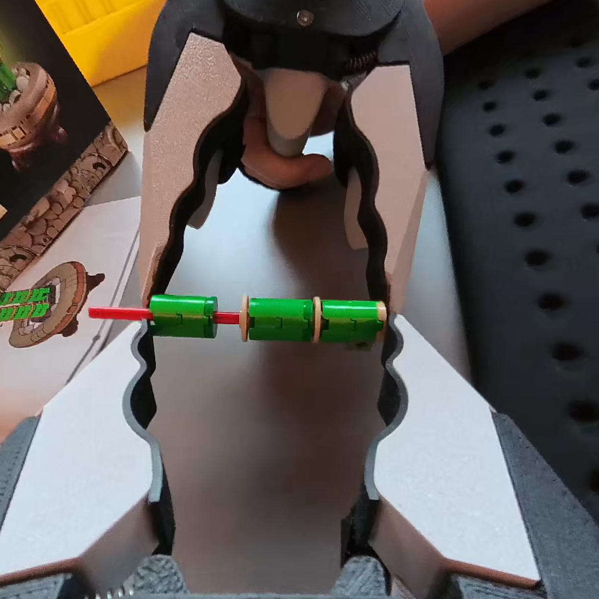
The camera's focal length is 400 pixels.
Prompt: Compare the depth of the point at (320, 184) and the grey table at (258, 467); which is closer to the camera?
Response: The grey table at (258, 467) sits closer.

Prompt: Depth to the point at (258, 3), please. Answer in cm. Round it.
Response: Somewhere near 16cm.

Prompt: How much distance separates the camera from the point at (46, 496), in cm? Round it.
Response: Somewhere near 6cm.

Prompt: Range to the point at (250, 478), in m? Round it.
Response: Close to 0.15m.

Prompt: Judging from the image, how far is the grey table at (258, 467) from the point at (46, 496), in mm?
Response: I get 104mm.

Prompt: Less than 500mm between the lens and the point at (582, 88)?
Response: yes

